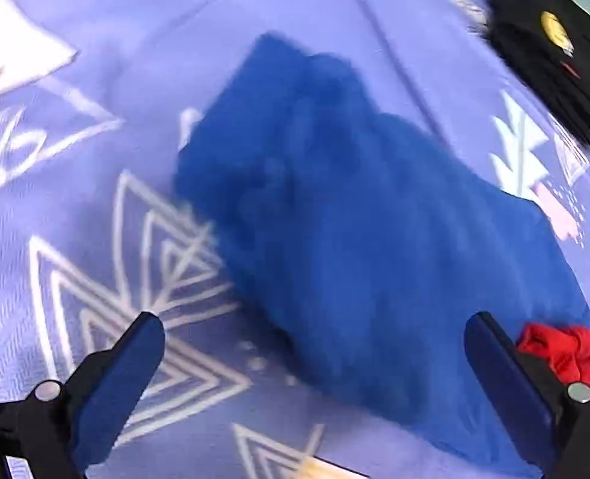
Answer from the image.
Prompt: What distance is point (512, 250) from the camera at? I need it in inches. Reply in plain English.
Response: It's 9.1 in away.

Prompt: What distance is the red pants @ (574, 356) from the camera at? I need it in inches. Reply in plain English.
Response: It's 8.6 in away.

Prompt: What distance is point (77, 220) from the camera at? I need it in inches. Reply in plain English.
Response: It's 5.5 in away.

Prompt: What distance is point (480, 477) from the camera at? I need it in inches. Reply in plain English.
Response: It's 7.0 in away.

Prompt: What distance is point (14, 222) from the camera at? I need it in inches. Reply in plain English.
Response: It's 4.9 in away.

Prompt: What distance is point (389, 406) from the camera at? I need it in inches. Reply in plain English.
Response: It's 6.1 in away.

